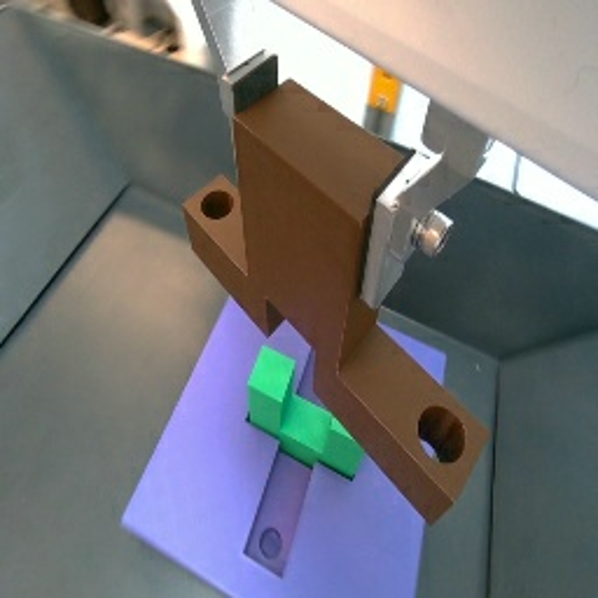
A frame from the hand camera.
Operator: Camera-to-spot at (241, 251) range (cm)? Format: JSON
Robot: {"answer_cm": 19.9}
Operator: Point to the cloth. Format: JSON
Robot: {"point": null}
